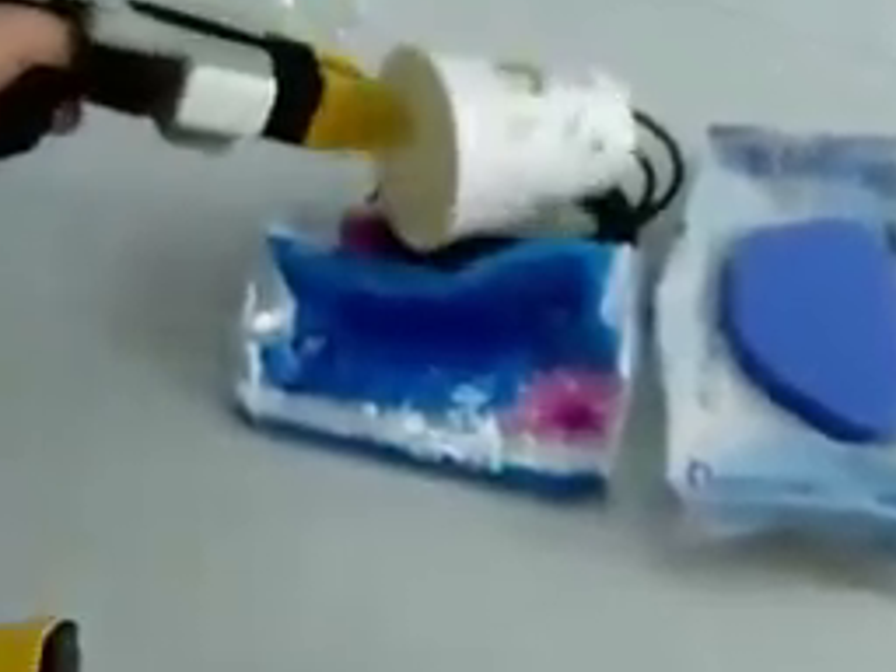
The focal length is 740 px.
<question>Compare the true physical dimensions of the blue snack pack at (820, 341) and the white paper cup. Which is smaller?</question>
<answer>the white paper cup</answer>
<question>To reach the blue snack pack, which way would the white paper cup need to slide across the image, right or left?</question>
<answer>right</answer>
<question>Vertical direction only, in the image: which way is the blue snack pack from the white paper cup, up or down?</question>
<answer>down</answer>
